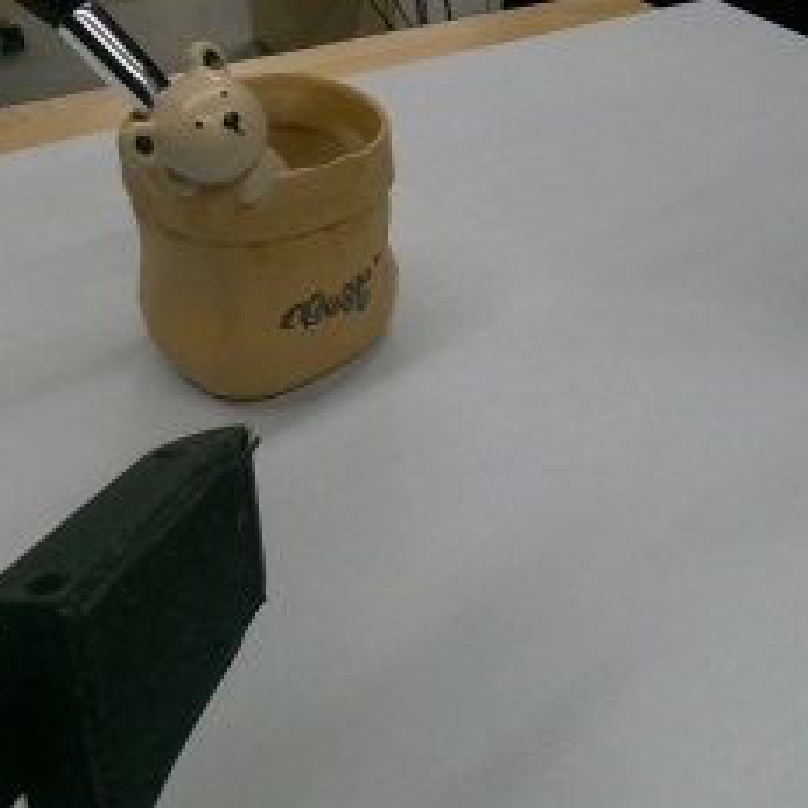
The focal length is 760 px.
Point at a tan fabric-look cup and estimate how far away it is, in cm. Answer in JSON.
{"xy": [267, 274], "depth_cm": 21.9}
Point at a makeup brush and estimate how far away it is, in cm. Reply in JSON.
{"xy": [99, 43], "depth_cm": 20.5}
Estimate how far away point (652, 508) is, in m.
0.235
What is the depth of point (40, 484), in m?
0.219
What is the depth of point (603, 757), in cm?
18.0
